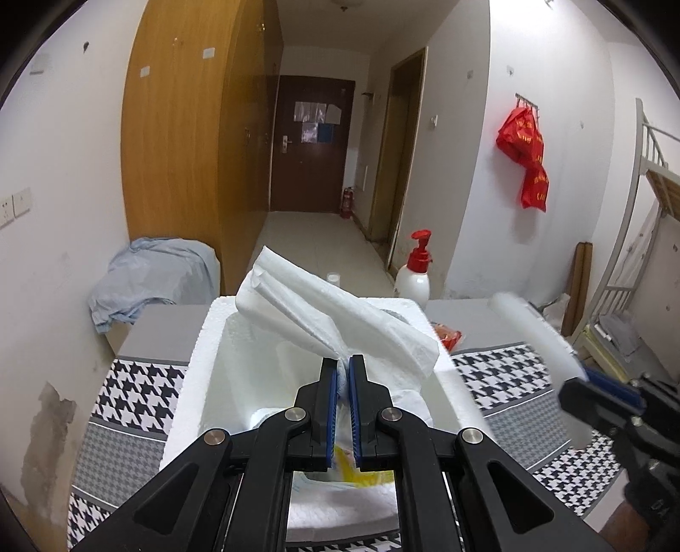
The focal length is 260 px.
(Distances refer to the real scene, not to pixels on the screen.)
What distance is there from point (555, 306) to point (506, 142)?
136.6 centimetres

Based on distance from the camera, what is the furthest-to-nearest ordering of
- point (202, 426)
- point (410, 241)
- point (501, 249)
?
point (410, 241)
point (501, 249)
point (202, 426)

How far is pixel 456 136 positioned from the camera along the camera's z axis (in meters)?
1.219

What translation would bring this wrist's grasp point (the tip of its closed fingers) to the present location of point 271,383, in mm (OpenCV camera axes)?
(-69, 52, 112)

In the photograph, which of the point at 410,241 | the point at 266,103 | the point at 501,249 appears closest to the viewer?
the point at 501,249

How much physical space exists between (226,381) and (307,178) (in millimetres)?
3707

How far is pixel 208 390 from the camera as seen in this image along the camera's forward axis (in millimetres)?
131

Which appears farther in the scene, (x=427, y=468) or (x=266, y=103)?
(x=266, y=103)

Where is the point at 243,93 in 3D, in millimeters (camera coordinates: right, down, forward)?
(-609, -1247, 1170)

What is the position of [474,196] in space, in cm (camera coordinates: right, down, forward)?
(70.0, -52.6, 119.0)

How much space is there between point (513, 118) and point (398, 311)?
4.690ft

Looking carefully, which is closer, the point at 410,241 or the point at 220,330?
the point at 220,330

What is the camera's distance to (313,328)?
0.346 feet

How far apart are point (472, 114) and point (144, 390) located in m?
1.663

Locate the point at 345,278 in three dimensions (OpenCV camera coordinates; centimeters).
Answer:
(2.8, -14.2, 216.0)

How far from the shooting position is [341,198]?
3655mm

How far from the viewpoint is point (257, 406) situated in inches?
9.59

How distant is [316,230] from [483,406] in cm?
293.5

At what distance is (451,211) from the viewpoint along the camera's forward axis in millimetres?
1362

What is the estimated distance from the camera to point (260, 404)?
24.6cm

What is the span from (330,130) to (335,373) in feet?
12.407

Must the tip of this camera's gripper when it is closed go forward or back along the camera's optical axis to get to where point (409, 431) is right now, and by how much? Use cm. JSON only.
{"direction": "back", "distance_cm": 6.2}

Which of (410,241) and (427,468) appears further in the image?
(410,241)

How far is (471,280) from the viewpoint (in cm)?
148.6

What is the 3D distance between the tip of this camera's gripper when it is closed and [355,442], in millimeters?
62

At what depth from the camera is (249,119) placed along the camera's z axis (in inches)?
59.10

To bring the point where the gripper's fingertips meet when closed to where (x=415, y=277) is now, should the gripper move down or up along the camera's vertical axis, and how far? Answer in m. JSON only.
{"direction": "up", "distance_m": 0.057}
